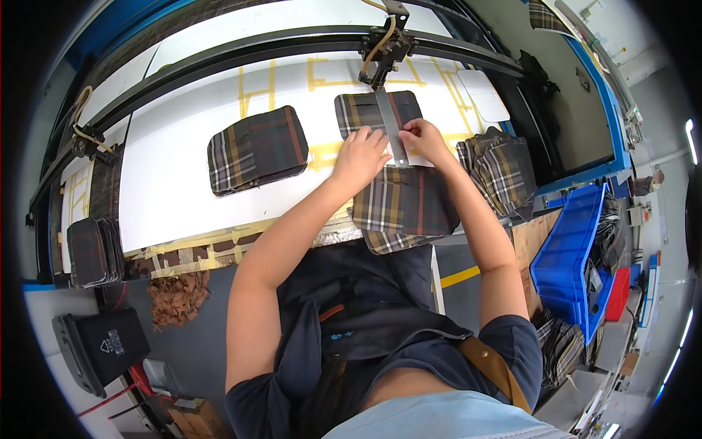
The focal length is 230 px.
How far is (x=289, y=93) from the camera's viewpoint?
42.8 cm

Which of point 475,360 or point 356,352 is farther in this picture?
point 356,352

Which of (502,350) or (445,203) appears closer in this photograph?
(502,350)

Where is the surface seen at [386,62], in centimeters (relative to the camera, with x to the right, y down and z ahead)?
(4.5, -29.5, 35.2)

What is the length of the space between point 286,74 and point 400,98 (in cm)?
28.0

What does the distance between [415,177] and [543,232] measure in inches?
20.91

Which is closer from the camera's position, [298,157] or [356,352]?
[356,352]

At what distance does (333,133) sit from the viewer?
1.418ft

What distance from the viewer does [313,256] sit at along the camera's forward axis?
0.664 meters

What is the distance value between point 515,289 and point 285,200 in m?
0.436

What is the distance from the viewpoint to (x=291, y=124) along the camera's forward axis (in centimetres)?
39.9

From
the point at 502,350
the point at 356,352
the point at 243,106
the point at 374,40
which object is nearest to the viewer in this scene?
the point at 502,350

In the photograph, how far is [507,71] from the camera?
0.429 meters

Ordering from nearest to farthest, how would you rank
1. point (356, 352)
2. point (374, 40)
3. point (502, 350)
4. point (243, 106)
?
point (502, 350) → point (356, 352) → point (374, 40) → point (243, 106)

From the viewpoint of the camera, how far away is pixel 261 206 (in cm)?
38.7

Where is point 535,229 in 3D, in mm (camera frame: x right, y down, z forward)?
(547, 37, 558)

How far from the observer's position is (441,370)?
0.731ft

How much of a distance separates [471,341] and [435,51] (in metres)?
0.543

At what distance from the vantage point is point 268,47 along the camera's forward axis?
280 mm

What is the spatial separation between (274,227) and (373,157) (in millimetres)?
212

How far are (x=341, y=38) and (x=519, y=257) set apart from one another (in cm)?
69.9

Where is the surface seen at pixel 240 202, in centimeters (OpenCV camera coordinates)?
(-22.7, -2.9, 37.7)

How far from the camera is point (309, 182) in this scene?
406 mm
